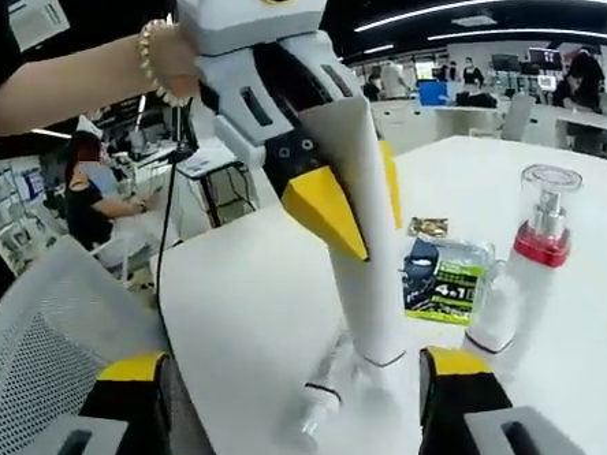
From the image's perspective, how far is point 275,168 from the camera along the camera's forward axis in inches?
5.14

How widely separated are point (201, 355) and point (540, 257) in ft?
1.034

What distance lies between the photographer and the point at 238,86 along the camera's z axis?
133mm

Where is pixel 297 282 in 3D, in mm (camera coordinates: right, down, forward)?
(-8, 72, 377)

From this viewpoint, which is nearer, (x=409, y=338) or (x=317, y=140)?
(x=317, y=140)

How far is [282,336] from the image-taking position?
0.289 metres

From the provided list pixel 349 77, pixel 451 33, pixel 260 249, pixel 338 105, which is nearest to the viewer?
pixel 338 105

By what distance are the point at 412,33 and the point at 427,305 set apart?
5974 millimetres

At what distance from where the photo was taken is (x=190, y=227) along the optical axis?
1.644 m

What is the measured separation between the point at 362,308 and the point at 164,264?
17.82 inches

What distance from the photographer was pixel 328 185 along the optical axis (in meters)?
0.129

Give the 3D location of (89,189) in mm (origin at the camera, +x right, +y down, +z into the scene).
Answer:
(-1150, -209, 1240)

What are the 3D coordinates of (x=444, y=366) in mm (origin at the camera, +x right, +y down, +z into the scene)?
(50, 49, 85)

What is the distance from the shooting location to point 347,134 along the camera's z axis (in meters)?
0.122

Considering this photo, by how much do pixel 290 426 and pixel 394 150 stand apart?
2.975 m

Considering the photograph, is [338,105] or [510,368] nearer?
[338,105]

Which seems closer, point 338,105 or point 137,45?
point 338,105

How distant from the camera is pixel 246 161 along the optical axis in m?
0.132

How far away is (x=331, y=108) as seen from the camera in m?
0.124

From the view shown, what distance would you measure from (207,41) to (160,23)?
8.4cm

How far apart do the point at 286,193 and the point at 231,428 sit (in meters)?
0.200

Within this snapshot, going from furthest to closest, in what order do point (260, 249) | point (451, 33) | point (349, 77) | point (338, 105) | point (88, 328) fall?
point (451, 33)
point (260, 249)
point (88, 328)
point (349, 77)
point (338, 105)

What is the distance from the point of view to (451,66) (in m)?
4.357
